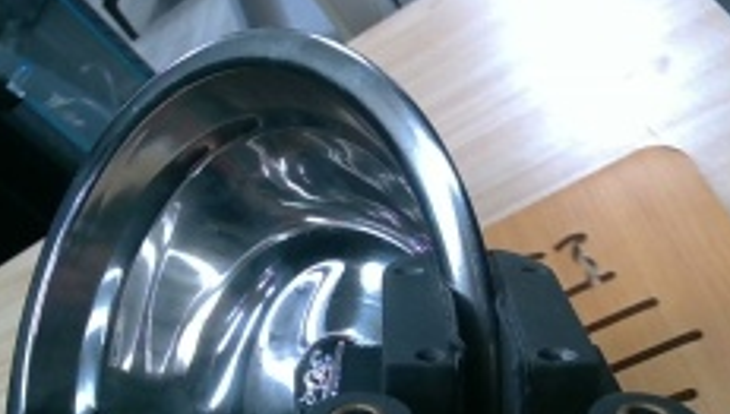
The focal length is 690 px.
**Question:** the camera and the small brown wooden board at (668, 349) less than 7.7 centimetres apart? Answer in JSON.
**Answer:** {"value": false}

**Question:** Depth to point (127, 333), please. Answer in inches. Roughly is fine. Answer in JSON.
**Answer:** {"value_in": 8}

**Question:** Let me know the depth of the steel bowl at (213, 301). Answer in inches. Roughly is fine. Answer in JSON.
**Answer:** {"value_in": 8}

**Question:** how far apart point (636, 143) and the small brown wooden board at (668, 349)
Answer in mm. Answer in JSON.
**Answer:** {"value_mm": 82}

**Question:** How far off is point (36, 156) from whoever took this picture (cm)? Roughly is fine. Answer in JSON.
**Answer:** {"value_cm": 144}

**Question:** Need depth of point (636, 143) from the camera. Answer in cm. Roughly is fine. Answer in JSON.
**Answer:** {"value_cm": 23}

